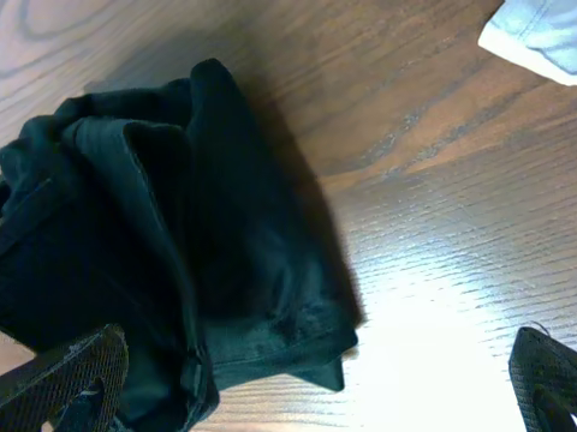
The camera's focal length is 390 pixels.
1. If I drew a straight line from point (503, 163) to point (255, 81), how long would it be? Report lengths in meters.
~0.170 meters
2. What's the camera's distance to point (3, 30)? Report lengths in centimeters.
~39.5 centimeters
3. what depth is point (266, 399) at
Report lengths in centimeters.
~32.3 centimeters
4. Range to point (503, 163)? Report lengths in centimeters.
~20.9 centimeters
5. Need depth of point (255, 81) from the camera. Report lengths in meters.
~0.275 meters
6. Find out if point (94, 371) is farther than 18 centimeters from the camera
no
